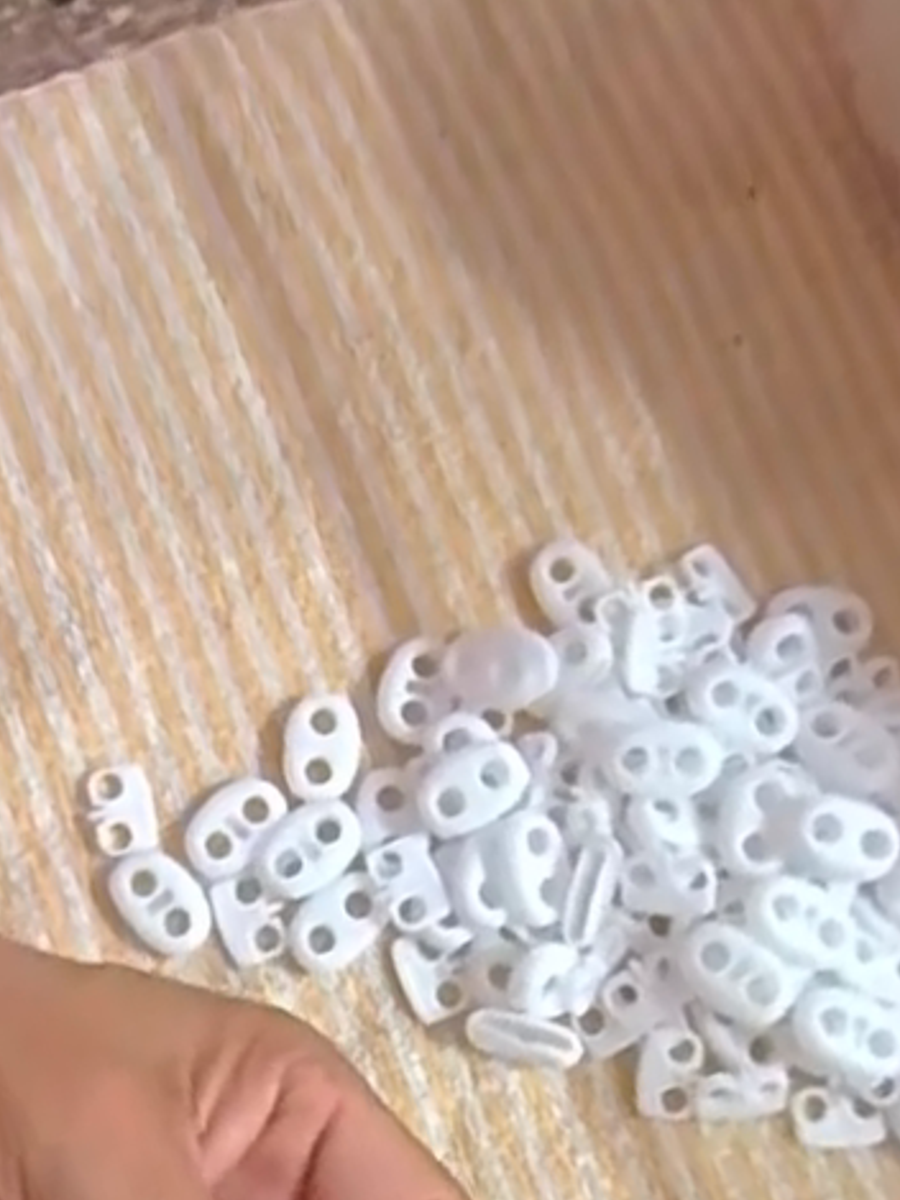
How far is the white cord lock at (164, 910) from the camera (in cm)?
31.0
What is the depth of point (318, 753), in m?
0.313
